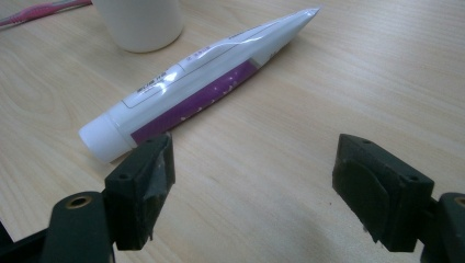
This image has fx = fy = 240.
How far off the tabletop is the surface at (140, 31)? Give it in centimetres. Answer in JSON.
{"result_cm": 2.3}
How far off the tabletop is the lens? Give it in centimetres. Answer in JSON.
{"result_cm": 13.3}
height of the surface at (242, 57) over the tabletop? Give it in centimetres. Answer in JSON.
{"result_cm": 2.3}
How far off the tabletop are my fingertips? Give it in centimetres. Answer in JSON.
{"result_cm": 3.6}
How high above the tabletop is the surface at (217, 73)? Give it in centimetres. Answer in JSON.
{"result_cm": 2.1}
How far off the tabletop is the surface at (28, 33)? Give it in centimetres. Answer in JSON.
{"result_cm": 0.0}
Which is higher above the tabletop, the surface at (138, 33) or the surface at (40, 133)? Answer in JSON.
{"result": "surface at (138, 33)"}
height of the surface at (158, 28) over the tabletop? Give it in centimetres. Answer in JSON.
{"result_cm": 2.1}
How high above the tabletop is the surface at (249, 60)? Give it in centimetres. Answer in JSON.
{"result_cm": 1.9}
